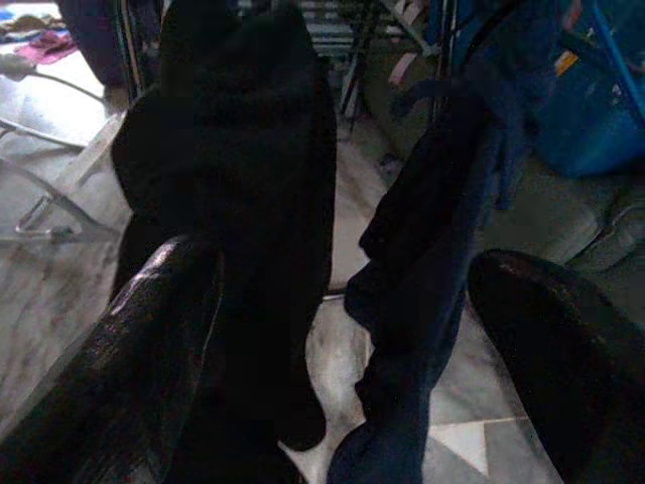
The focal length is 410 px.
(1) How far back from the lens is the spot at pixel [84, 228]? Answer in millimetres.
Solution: About 1050 mm.
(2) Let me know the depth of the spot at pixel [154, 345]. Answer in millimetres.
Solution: About 63 mm.
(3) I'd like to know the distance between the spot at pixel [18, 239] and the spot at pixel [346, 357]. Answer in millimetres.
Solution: About 878 mm.
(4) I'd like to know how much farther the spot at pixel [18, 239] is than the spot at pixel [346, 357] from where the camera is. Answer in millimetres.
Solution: About 139 mm.
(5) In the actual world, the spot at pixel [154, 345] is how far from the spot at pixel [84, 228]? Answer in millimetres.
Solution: About 1155 mm.
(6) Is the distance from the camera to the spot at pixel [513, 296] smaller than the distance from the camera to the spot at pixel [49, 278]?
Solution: Yes.
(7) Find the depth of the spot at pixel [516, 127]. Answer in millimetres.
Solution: About 218 mm.
